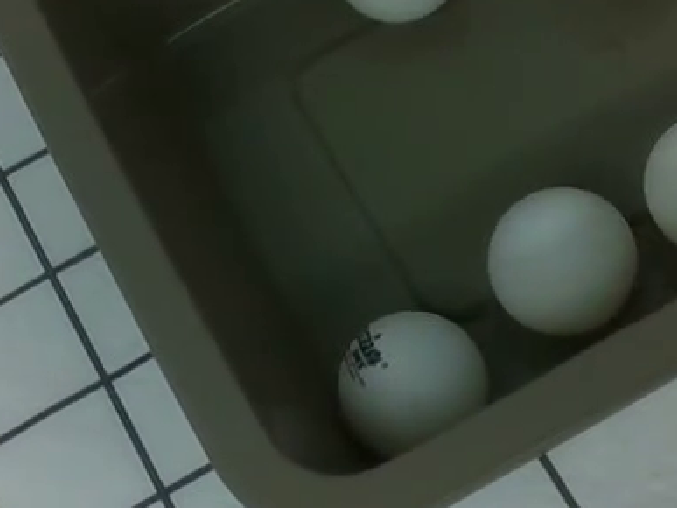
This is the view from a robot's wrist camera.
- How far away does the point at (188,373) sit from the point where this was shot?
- 36.1 cm
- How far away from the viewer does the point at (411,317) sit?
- 42.9 cm
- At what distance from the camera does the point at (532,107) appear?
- 47.3 cm
